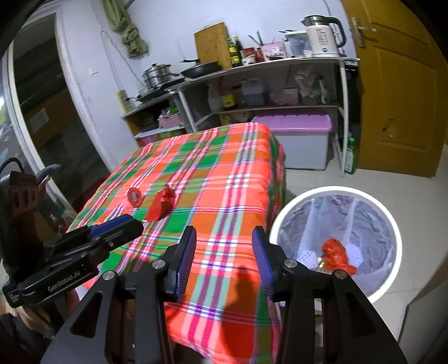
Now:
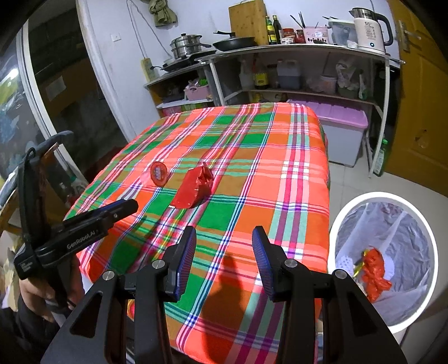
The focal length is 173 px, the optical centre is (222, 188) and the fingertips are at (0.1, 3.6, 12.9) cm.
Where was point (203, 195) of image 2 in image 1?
[167, 209]
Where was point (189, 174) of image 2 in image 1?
[158, 195]
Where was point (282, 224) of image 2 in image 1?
[222, 223]
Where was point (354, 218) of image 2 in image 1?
[303, 214]
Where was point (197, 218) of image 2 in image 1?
[163, 227]
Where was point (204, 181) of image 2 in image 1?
[167, 198]
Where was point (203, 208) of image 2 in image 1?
[167, 219]
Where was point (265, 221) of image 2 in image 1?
[209, 223]
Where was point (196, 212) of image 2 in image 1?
[162, 222]
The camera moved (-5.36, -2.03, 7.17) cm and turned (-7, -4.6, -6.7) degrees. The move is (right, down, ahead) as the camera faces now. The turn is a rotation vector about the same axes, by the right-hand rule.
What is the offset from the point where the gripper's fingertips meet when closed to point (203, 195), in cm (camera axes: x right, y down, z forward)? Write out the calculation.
Match in image 1: (167, 209)
Lens distortion: too large to triangulate
Estimated depth ~ 25.7 cm
Right of the camera = (x - centre x) * depth / focal length = (203 - 222) * 25.7 / 173 = -2.8 cm
Down from the camera = (y - centre y) * depth / focal length = (195 - 188) * 25.7 / 173 = 1.0 cm
Offset = (right, down, depth) - fingertips = (-2.8, 1.0, 25.7) - (0.1, 3.6, 12.9) = (-2.9, -2.6, 12.8) cm
Is that point where the fingertips would close? no
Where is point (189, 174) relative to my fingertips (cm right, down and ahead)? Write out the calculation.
Match in image 1: (158, 195)
Lens distortion: too large to triangulate
Estimated depth ~ 29.2 cm
Right of the camera = (x - centre x) * depth / focal length = (189 - 222) * 29.2 / 173 = -5.6 cm
Down from the camera = (y - centre y) * depth / focal length = (174 - 188) * 29.2 / 173 = -2.4 cm
Offset = (right, down, depth) - fingertips = (-5.6, -2.4, 29.2) - (0.1, 3.6, 12.9) = (-5.7, -6.0, 16.3) cm
Is that point where the fingertips would close? no
